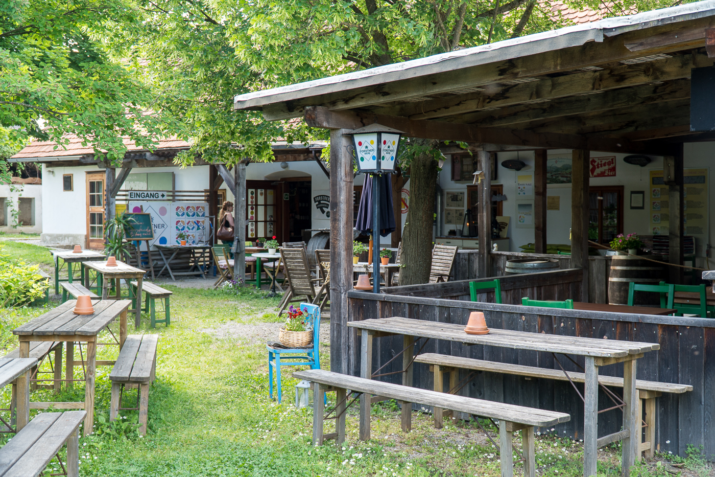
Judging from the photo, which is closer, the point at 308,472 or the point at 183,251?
the point at 308,472

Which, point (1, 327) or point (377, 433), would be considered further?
point (1, 327)

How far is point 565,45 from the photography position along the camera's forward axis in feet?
11.7

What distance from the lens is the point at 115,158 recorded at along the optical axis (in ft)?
29.1

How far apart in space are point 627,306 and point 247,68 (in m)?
5.01

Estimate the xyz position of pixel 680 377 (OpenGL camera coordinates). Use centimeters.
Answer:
(199, -86, -401)

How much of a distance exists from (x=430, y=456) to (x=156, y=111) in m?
6.90

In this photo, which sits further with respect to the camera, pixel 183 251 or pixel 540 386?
pixel 183 251

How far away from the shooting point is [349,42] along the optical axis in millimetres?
6816

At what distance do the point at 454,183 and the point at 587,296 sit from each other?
258 inches

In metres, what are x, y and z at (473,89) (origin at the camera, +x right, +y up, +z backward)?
(0.87, 1.11, -4.83)

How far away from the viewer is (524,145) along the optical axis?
6.76m

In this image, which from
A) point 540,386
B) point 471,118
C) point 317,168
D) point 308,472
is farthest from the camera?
point 317,168

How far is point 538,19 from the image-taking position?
350 inches

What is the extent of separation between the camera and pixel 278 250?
12477 millimetres

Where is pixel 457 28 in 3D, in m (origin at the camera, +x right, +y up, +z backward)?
(1.08, 2.26, -6.99)

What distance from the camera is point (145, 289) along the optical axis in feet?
28.9

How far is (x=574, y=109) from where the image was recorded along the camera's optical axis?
229 inches

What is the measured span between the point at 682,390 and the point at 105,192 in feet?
43.1

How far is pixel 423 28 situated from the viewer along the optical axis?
6418mm

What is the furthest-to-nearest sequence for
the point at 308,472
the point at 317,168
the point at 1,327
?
the point at 317,168 → the point at 1,327 → the point at 308,472

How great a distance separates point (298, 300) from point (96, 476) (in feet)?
21.1

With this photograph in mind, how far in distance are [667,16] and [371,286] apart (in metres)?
3.26
